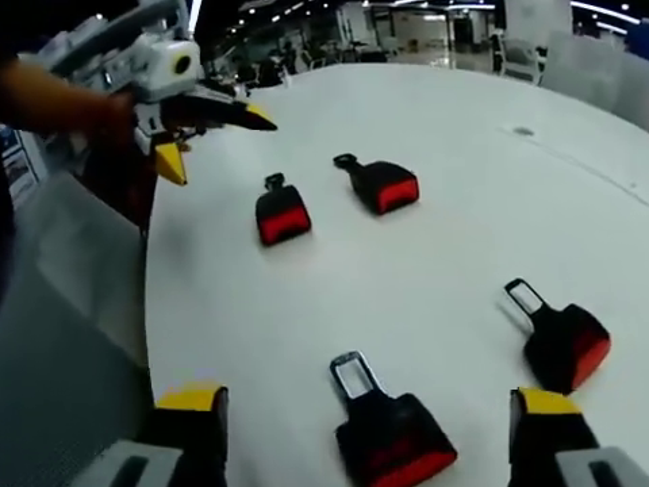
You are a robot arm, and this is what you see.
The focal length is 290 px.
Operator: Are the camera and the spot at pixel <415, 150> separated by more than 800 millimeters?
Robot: no
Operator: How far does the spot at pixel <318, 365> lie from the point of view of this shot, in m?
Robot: 0.170 meters
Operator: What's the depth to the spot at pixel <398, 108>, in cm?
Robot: 54.7 centimeters
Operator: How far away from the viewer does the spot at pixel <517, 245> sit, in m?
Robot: 0.203 meters
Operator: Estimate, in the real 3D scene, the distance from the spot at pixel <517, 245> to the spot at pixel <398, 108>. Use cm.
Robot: 44.9 centimeters
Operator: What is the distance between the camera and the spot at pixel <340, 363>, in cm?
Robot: 16.3 centimeters
